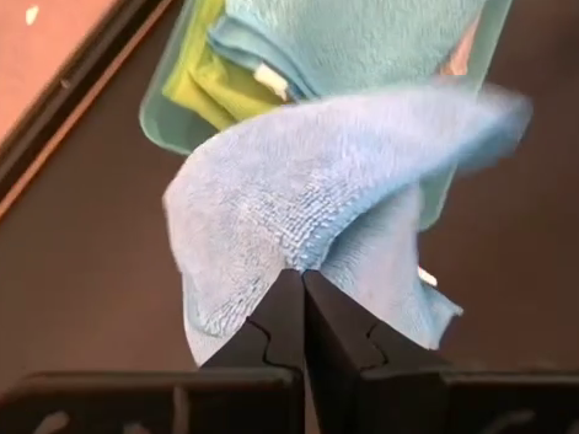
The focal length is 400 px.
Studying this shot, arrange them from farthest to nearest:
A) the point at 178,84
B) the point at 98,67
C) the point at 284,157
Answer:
the point at 98,67, the point at 178,84, the point at 284,157

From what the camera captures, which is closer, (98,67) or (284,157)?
(284,157)

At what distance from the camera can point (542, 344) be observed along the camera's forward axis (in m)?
0.278

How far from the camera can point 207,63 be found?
25.0 centimetres

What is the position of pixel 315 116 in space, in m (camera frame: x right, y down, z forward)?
(0.011, -0.043, 0.171)

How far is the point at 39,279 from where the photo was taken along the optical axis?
0.294m

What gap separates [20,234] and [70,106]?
0.355 ft

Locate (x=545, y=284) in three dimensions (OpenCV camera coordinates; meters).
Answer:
(0.176, 0.047, 0.282)

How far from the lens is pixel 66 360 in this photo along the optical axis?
286 mm

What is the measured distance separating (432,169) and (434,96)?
3.4 centimetres

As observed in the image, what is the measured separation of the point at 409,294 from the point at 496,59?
223 mm

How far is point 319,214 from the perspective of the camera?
15.4 centimetres

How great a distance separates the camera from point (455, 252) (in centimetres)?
28.8

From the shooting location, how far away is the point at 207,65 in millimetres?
250

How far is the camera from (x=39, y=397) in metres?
0.034

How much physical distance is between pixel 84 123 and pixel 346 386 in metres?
0.315

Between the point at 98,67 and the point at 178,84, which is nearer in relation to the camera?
the point at 178,84

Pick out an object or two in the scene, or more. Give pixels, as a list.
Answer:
- light blue towel (298, 247)
